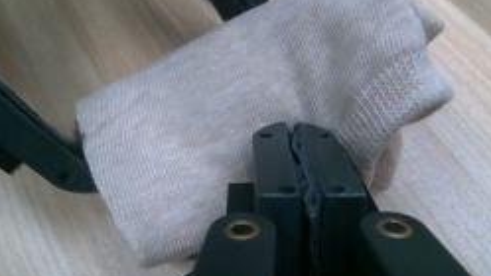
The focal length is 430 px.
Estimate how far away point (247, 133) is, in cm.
9.4
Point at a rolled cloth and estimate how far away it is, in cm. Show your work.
Position in the image: (251, 109)
Endpoints: (97, 183), (430, 56)
Apparent size = sqrt((430 - 97)^2 + (183 - 56)^2) = 356 px
Real size ≈ 7.5 cm
Distance = focal length * real size / apparent size = 430 * 7.5 / 356 = 9.1 cm
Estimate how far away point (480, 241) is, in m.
0.112
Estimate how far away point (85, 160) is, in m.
0.105
